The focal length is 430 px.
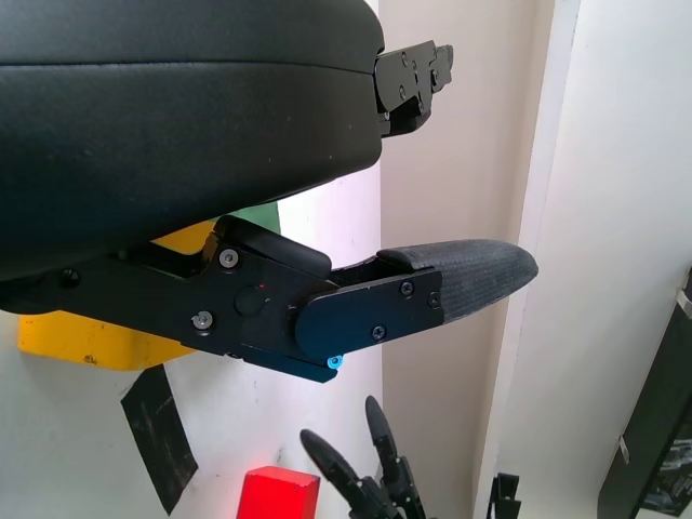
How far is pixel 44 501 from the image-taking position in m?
0.15

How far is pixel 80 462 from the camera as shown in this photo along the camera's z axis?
164 mm

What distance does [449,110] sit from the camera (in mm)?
583

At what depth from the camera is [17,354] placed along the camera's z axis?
134 millimetres

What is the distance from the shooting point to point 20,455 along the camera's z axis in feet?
0.45

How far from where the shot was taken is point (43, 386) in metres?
0.14

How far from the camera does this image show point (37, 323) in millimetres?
134

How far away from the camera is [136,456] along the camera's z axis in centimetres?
19.8
